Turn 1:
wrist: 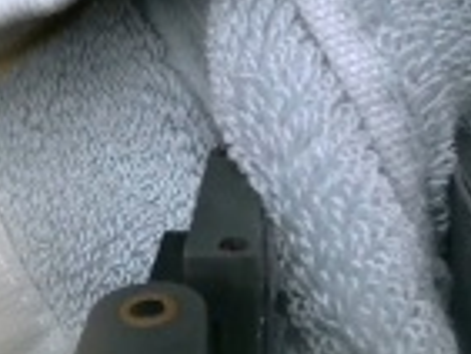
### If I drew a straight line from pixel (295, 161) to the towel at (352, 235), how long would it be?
1.1 cm.

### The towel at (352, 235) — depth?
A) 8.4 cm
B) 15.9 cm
A

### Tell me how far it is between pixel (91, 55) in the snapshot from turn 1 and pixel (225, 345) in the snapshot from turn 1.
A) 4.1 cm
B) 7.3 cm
B

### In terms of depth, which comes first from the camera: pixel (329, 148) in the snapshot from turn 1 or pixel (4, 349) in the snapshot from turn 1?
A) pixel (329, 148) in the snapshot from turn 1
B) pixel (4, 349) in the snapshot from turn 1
A

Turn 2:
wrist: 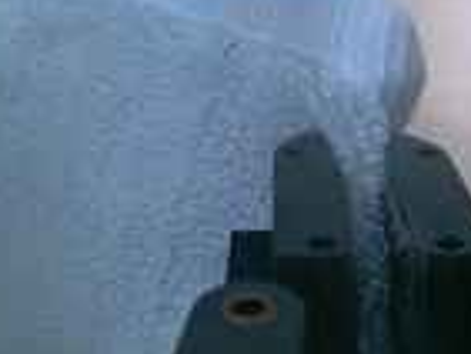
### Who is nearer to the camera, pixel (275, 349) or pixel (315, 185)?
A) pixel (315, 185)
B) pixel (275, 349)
B

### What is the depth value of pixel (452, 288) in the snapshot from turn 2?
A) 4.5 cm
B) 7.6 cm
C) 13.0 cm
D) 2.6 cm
B

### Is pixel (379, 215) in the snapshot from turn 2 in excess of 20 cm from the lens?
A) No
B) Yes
A

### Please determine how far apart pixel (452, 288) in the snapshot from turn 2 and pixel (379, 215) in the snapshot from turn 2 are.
2.0 cm.

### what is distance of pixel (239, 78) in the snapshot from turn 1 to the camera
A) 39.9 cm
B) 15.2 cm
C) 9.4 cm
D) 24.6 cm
C

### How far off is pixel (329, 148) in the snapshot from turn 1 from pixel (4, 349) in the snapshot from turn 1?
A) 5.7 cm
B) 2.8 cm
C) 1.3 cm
A

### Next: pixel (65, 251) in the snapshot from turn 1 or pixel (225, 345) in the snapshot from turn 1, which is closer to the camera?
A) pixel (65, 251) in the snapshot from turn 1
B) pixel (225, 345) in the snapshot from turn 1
B

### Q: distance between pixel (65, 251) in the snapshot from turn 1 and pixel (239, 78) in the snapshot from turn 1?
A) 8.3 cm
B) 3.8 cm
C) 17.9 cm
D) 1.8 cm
B

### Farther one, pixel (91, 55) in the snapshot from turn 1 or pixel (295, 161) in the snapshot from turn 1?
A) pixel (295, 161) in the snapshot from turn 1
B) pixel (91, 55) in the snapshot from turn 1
B

